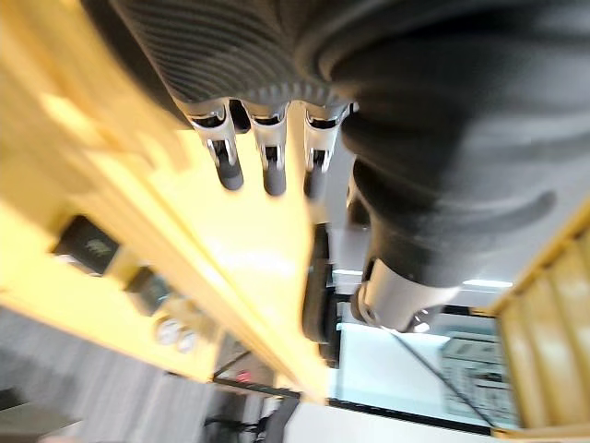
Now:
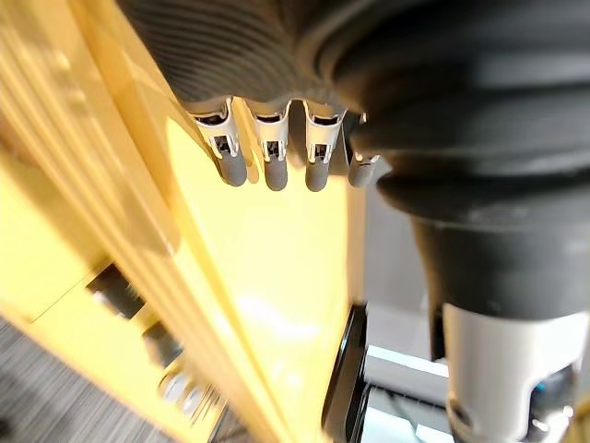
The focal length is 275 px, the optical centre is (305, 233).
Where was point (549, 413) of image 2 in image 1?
moved
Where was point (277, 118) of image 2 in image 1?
on the gripper
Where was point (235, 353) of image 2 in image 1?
[198, 256]
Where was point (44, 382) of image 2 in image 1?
[35, 350]
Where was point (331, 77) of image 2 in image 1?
on the gripper
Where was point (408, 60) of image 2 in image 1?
on the gripper
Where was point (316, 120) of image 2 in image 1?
on the gripper
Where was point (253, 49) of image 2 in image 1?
on the gripper
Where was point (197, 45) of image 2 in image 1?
on the gripper
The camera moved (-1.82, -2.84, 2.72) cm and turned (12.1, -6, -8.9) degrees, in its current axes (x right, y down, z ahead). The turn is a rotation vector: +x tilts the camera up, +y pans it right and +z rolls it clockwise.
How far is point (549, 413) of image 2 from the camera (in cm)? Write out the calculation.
Same point in image 1: it moved, so can't triangulate
Estimated depth ~ 6.4 cm
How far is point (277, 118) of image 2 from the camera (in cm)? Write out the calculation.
Same point in image 1: it moves with the camera, so can't triangulate
Estimated depth ~ 12.2 cm
